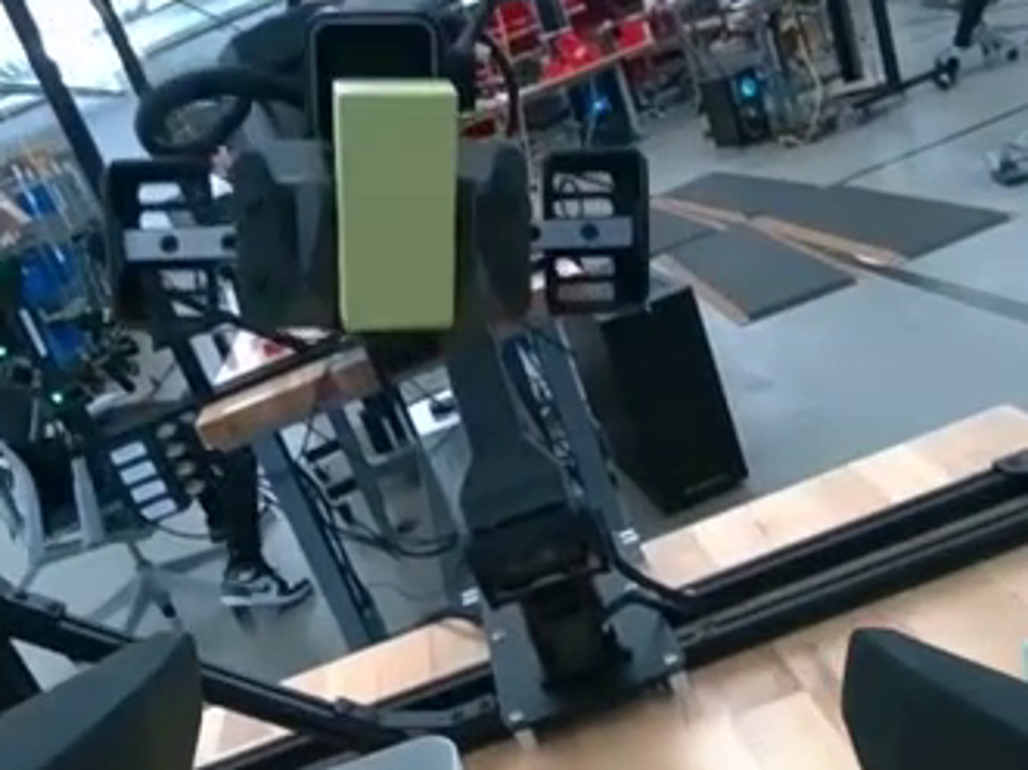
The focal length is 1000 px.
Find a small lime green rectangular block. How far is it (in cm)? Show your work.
Pixel: (392, 113)
Opposite edges: (395, 82), (395, 330)
Span in the image = 330 − 82 = 248 px
Real span ≈ 6.5 cm
Depth = focal length × real span / span in the image = 1000 × 6.5 / 248 = 26.2 cm
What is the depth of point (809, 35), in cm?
573.8
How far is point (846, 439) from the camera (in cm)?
265.2
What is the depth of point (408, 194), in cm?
27.2
